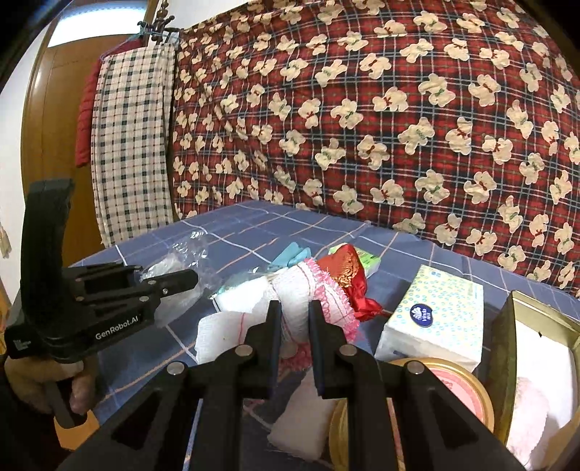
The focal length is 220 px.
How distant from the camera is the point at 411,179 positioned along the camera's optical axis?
15.59 inches

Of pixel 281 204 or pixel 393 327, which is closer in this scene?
pixel 393 327

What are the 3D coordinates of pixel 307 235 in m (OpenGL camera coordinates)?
(0.029, 0.029, -0.447)

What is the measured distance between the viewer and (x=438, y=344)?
5.23 inches

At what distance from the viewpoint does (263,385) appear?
0.06m

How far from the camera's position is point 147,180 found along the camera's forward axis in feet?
2.60

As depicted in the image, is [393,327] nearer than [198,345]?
No

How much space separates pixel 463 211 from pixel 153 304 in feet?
1.70

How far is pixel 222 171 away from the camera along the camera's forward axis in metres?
0.75

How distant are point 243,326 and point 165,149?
3.227 ft

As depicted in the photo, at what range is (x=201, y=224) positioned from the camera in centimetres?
48.3

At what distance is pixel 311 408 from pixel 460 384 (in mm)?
102

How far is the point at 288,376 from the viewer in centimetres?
16.6

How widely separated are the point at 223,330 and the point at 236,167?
0.69 m

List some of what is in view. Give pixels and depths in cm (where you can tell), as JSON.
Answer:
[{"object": "small green packet", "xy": [368, 261], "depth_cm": 30.0}, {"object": "open gold tin box", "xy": [508, 348]}, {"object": "pink label", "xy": [453, 377], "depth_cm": 10.2}]

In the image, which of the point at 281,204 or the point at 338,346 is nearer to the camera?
the point at 338,346

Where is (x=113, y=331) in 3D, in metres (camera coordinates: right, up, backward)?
(-0.105, -0.048, -0.093)

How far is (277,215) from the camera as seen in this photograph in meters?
0.55
